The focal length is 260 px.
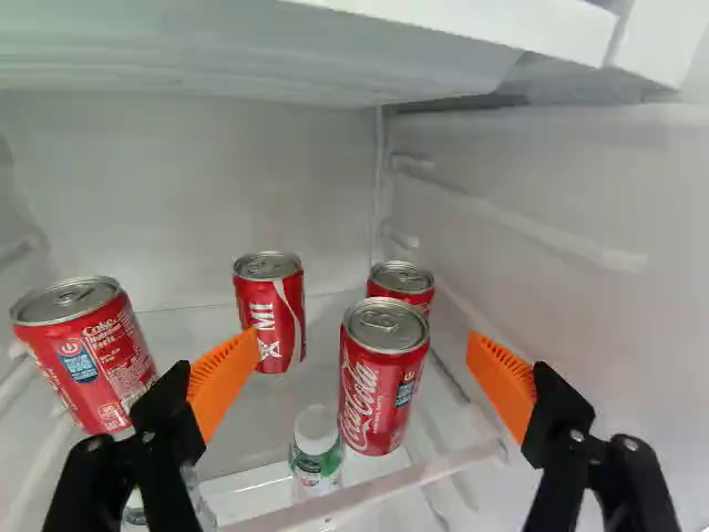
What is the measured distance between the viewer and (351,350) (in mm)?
153

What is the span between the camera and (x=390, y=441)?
18.3 cm

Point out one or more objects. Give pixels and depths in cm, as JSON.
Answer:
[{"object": "small white-capped bottle", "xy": [318, 449], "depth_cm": 23.2}, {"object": "red can", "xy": [384, 378], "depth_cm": 15.1}]

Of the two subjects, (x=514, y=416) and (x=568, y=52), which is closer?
(x=568, y=52)

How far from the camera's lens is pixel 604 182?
12.4 centimetres

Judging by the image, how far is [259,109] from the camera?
287 mm

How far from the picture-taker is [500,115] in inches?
6.89

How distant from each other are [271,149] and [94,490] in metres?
0.319

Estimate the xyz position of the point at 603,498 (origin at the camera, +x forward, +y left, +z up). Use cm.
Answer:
(9.8, -9.1, -8.5)

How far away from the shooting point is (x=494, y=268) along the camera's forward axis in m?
0.191

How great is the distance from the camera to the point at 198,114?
27.2cm

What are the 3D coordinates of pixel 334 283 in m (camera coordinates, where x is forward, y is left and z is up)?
(0.401, 0.050, -0.007)

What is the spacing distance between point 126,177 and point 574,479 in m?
0.413

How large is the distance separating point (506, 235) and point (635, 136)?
0.078 metres

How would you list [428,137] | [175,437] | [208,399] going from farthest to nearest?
[428,137] > [208,399] > [175,437]

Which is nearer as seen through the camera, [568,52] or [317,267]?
[568,52]

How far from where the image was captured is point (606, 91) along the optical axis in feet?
0.369

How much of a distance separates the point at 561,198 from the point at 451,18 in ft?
0.385
